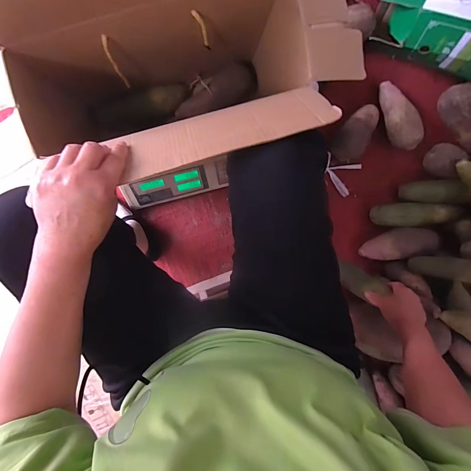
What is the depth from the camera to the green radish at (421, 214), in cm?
69.8
